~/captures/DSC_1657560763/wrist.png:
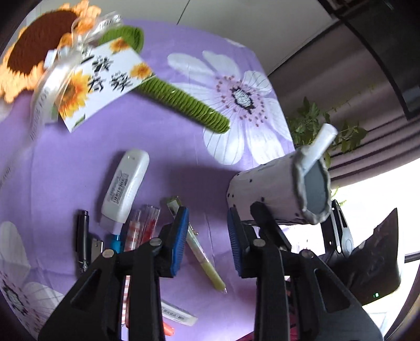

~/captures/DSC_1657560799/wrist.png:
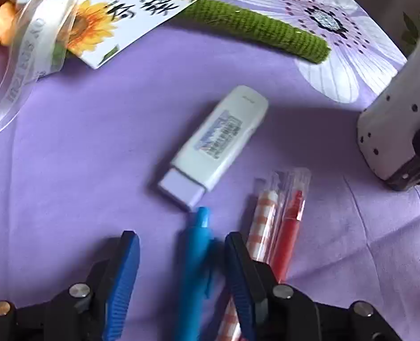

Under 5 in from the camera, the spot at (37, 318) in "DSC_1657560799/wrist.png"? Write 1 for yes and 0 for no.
1

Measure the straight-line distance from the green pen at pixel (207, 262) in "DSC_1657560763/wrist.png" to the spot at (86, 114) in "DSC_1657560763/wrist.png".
7.4 in.

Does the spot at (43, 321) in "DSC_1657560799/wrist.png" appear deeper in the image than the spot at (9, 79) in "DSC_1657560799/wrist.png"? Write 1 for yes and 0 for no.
0

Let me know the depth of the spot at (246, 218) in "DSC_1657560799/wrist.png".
5.4 in.

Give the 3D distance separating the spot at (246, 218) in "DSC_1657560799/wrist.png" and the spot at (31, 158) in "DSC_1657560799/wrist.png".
4.9 in.

